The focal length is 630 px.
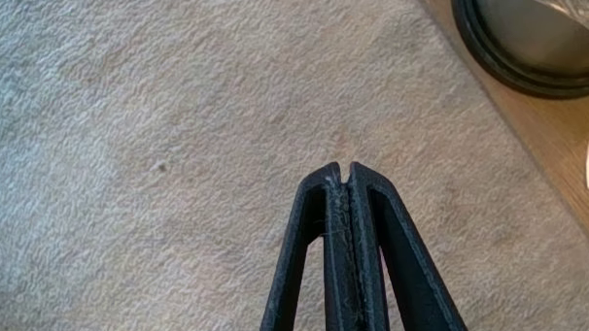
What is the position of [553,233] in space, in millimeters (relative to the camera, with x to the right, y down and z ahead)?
(278, 74, 679)

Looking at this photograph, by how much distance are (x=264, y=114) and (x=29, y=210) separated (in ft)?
0.882

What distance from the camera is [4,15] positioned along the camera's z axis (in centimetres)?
70.2

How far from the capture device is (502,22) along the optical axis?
67.2 centimetres

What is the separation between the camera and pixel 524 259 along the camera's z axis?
672 millimetres

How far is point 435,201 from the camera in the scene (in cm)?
68.1

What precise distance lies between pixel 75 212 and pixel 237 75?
0.227 m

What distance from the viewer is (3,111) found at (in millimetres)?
681

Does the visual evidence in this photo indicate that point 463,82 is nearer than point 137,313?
No

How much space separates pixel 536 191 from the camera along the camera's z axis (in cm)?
68.8

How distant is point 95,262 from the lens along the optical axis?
655 millimetres

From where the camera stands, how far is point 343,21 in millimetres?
717

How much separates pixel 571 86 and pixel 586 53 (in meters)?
0.065

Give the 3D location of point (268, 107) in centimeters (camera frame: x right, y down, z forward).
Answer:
(-2.9, -6.2, 69.4)

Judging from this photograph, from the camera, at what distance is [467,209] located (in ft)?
2.233

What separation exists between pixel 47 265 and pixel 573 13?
53.8cm

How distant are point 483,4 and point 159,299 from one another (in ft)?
1.525

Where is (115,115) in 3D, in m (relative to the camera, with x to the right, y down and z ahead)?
(-0.193, -0.052, 0.685)

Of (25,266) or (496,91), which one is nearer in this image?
(25,266)

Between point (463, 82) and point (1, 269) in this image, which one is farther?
point (463, 82)

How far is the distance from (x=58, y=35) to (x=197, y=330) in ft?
1.160
